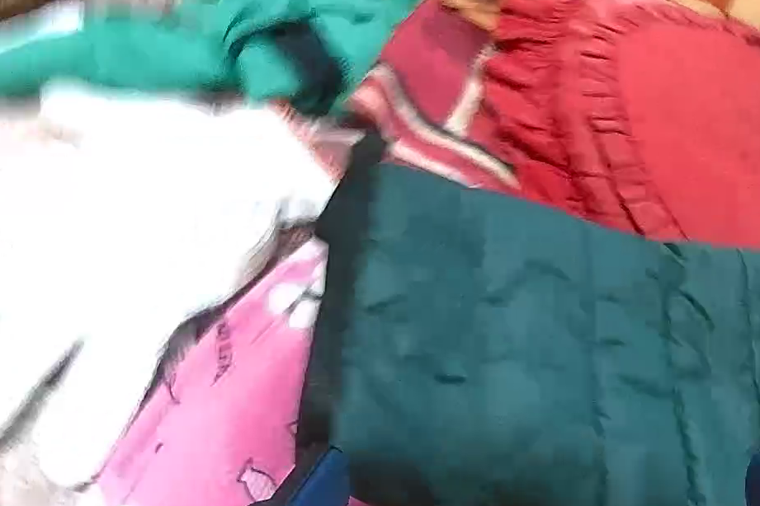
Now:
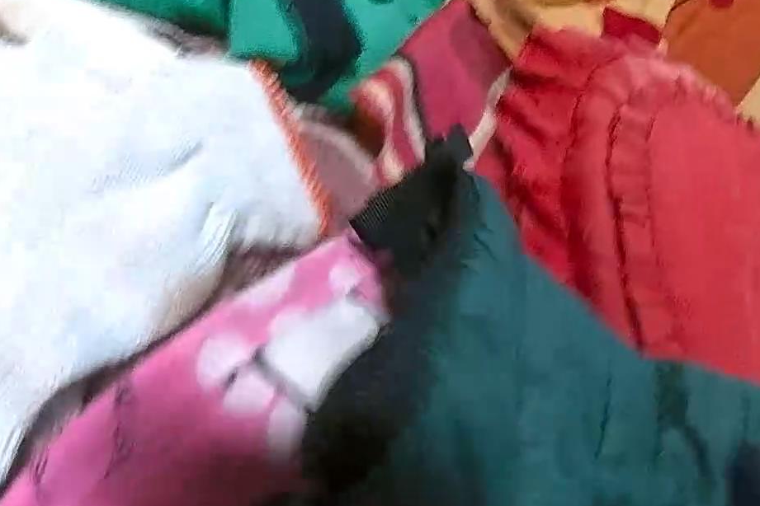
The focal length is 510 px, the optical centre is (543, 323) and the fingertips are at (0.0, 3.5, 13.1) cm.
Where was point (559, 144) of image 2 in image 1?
[540, 89]
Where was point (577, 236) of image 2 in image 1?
[568, 157]
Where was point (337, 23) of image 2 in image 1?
[321, 55]
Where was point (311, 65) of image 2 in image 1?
[314, 90]
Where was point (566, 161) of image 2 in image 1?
[550, 101]
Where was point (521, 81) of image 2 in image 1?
[502, 46]
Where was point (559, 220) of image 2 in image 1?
[551, 149]
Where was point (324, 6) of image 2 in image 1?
[309, 46]
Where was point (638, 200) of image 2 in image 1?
[617, 117]
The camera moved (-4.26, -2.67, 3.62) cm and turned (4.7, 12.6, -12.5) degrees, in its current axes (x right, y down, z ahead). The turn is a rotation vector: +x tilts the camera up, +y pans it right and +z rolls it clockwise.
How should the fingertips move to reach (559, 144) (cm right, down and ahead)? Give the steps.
Match in image 1: (540, 89)
Lens distortion: noticeable, but triangulation still works here
Without the rotation = (540, 89) rotated by (-4.7, -12.6, 12.5) degrees = (475, 127)
Shift in x = 475 - 559 = -84 px
Pixels from centre = 475 - 543 = -68 px
Depth = (focal length * move right - pixels from centre * move ahead) / shift = (510 * (-4.26) - (-68) * 3.62) / (-84) = (-2172.6 - (-246.16)) / (-84) = -1926.44 / (-84) = 22.9 cm
Right of the camera ~ 0.8 cm
Down from the camera ~ -8.4 cm
Offset = (right, down, depth) - fingertips = (0.8, -8.4, 22.9) - (0.0, 3.5, 13.1) = (0.8, -11.9, 9.8) cm
If I closed now, would that point be between the fingertips? no
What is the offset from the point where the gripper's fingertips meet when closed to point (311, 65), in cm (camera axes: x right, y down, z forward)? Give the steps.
Match in image 1: (314, 90)
Lens distortion: noticeable, but triangulation still works here
Without the rotation = (314, 90) rotated by (-4.7, -12.6, 12.5) degrees = (236, 55)
Shift in x = 236 - 311 = -75 px
Pixels from centre = 236 - 543 = -307 px
Depth = (focal length * move right - pixels from centre * move ahead) / shift = (510 * (-4.26) - (-307) * 3.62) / (-75) = (-2172.6 - (-1111.34)) / (-75) = -1061.26 / (-75) = 14.2 cm
Right of the camera ~ -7.8 cm
Down from the camera ~ -8.7 cm
Offset = (right, down, depth) - fingertips = (-7.8, -8.7, 14.2) - (0.0, 3.5, 13.1) = (-7.8, -12.2, 1.1) cm
If I closed now, would that point be between the fingertips? no
